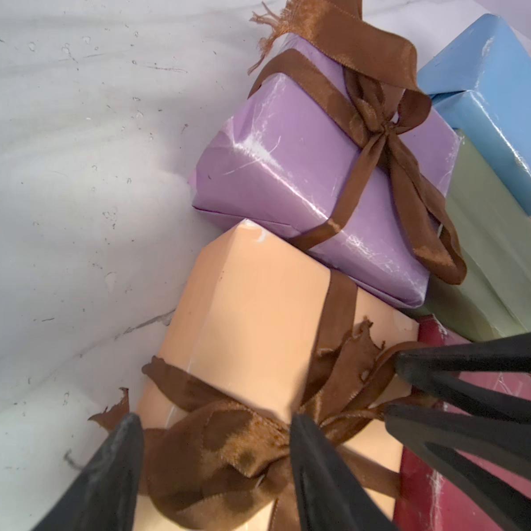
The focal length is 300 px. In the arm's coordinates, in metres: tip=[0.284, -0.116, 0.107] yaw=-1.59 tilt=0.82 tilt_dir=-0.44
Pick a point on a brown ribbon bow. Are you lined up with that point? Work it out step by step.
Brown ribbon bow: pixel (217, 441)
Spot straight below the gripper: (202, 418)
Error right in the image ~ 0.006 m
Error up in the image ~ -0.008 m
Image right, in the arm's axes = (cos(yaw), sin(yaw)) = (cos(-1.59), sin(-1.59)) = (-0.019, -1.000)
Image up, in the arm's axes = (-sin(yaw), cos(yaw)) = (1.000, -0.019)
Move = error right * image right + error up * image up = 0.006 * (-0.019, -1.000) + (-0.008) * (1.000, -0.019) = (-0.008, -0.006) m
Goal = tip + move = (0.284, -0.116) + (-0.008, -0.006) = (0.276, -0.122) m
Distance to move = sqrt((-0.008)**2 + (-0.006)**2) = 0.010 m
Lined up (within 0.02 m)? 0.010 < 0.02, so yes
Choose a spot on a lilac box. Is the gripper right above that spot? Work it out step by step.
Lilac box: pixel (300, 184)
Spot straight below the gripper: (202, 418)
Error right in the image ~ 0.044 m
Error up in the image ~ 0.094 m
Image right, in the arm's axes = (cos(yaw), sin(yaw)) = (cos(-1.59), sin(-1.59)) = (-0.019, -1.000)
Image up, in the arm's axes = (-sin(yaw), cos(yaw)) = (1.000, -0.019)
Move = error right * image right + error up * image up = 0.044 * (-0.019, -1.000) + 0.094 * (1.000, -0.019) = (0.093, -0.046) m
Goal = tip + move = (0.284, -0.116) + (0.093, -0.046) = (0.377, -0.162) m
Distance to move = sqrt(0.093**2 + (-0.046)**2) = 0.104 m
Lined up (within 0.02 m)? 0.104 >= 0.02, so no
